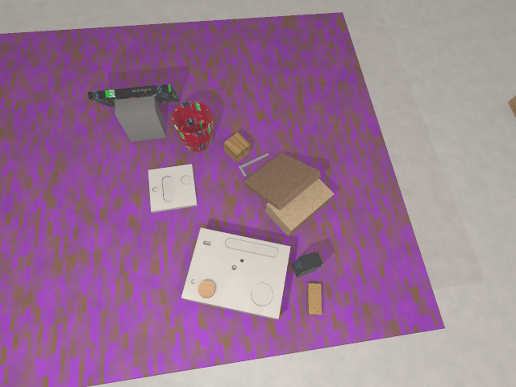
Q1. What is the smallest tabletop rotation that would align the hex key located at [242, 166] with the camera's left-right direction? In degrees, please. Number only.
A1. 29

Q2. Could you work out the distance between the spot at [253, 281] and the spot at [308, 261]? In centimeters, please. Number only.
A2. 11.3

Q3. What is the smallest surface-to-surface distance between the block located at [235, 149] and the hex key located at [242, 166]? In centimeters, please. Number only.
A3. 1.1

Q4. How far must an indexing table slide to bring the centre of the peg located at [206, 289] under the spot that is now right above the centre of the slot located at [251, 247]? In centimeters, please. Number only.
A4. 11.8

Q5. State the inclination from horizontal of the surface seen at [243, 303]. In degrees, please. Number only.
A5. 0

